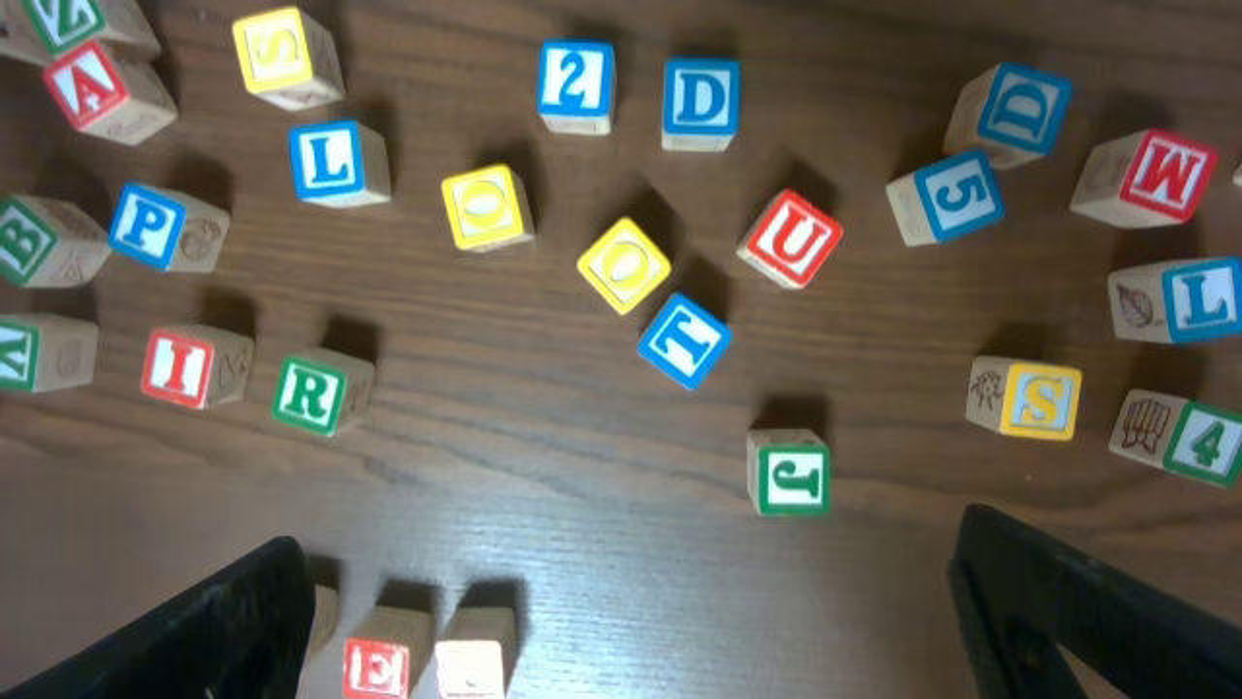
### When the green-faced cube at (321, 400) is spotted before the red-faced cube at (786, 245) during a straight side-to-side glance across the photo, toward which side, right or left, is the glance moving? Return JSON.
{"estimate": "right"}

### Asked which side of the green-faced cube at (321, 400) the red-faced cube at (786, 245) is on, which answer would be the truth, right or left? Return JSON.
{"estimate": "right"}

